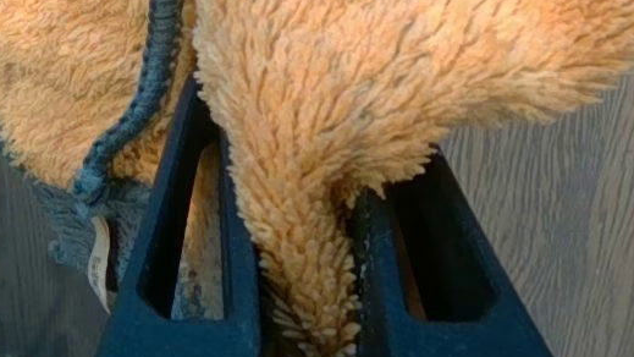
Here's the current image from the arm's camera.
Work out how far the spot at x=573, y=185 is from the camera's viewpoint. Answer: about 53.2 cm
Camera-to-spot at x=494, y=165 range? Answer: about 52.1 cm
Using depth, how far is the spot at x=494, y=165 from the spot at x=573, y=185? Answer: about 5.5 cm
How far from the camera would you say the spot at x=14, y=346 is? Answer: about 54.2 cm
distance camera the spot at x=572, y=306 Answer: about 57.2 cm
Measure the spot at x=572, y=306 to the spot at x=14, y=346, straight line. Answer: about 38.8 cm
